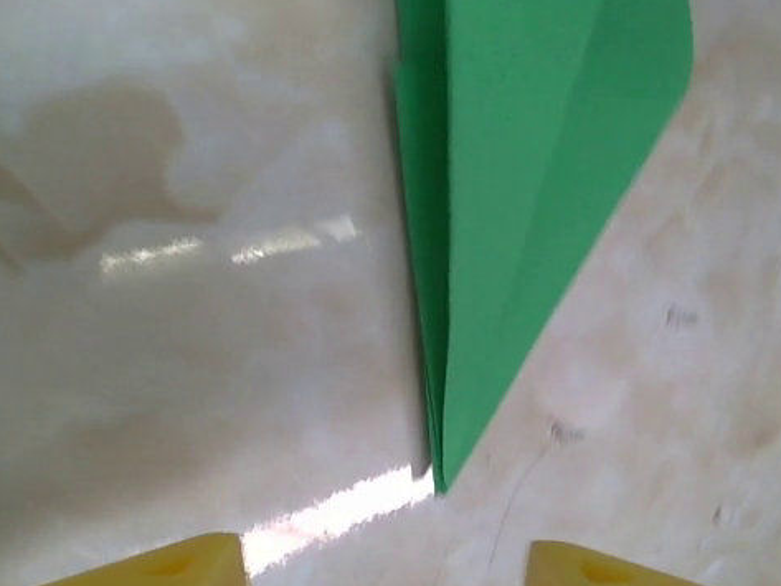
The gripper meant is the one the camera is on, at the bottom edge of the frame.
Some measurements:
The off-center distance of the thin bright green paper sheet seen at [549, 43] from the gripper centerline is 0.035 metres to the right.
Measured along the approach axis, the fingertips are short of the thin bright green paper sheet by 0.085 metres.
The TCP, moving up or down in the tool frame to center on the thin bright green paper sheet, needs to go 0.066 metres up.
